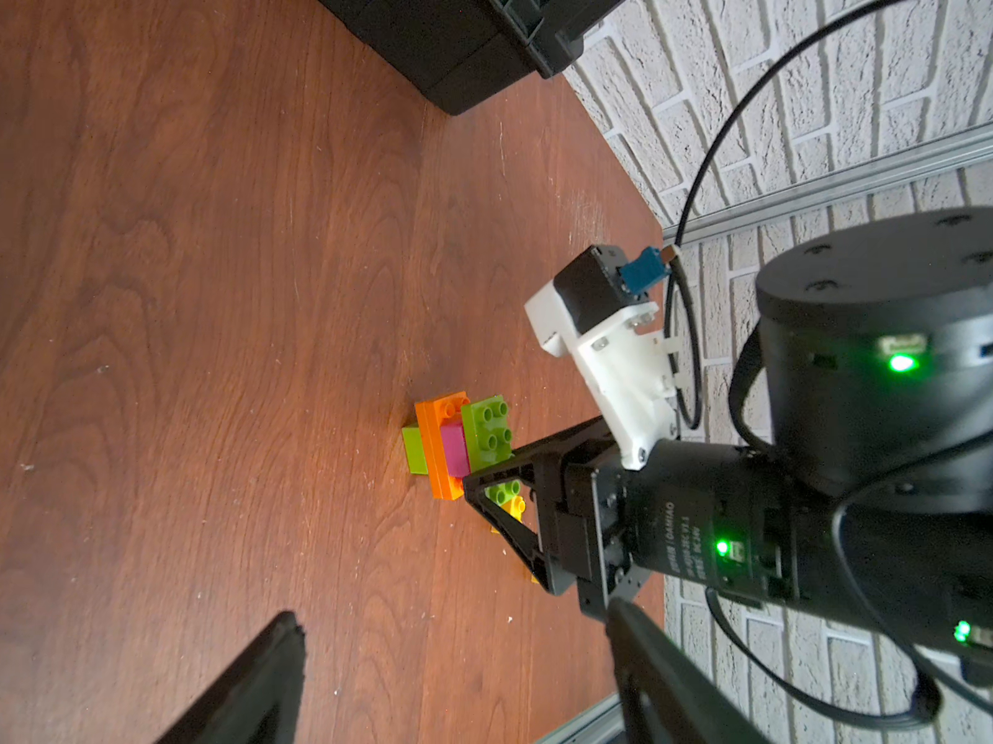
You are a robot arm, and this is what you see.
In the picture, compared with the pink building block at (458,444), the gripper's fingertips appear lower.
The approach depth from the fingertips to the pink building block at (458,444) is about 16cm.
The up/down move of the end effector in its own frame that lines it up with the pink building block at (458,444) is 7cm down.
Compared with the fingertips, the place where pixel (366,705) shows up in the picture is lower.
